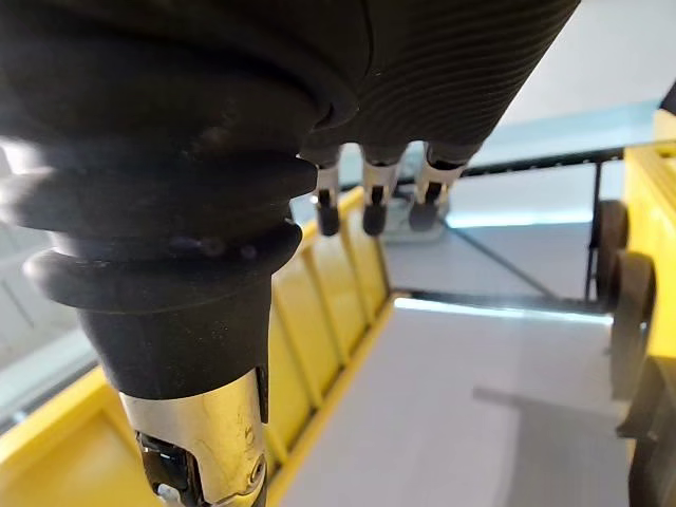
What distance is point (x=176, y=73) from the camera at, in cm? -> 4.2
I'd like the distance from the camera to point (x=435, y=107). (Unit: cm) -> 8.3
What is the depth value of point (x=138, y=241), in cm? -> 5.8
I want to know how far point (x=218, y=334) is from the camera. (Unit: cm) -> 7.7
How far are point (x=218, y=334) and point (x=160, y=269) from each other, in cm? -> 2.3
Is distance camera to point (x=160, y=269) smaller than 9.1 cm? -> yes
